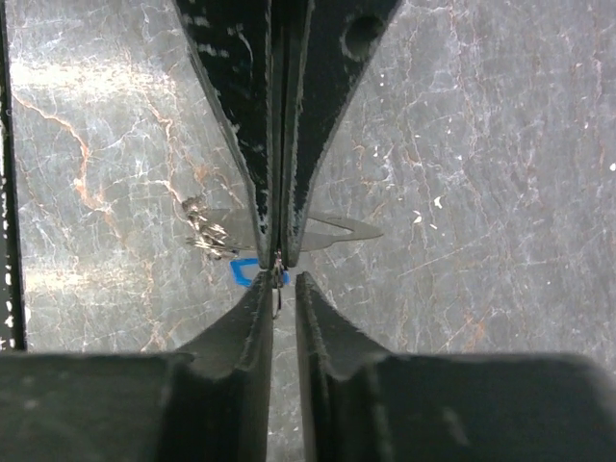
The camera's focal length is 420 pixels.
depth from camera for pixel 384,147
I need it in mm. 371 mm
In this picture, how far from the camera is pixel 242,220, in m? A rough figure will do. 0.34 m
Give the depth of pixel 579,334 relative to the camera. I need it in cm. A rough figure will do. 45 cm
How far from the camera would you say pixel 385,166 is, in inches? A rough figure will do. 15 in
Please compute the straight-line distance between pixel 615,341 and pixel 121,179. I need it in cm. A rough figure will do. 53 cm
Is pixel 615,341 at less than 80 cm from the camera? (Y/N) Y
